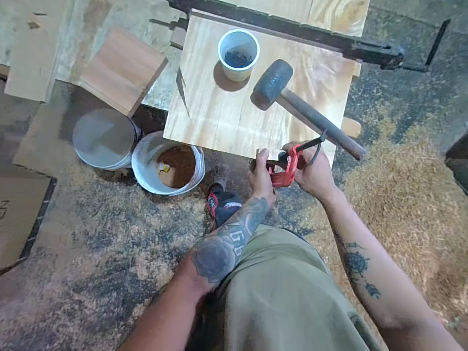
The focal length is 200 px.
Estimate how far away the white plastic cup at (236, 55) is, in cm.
48.6
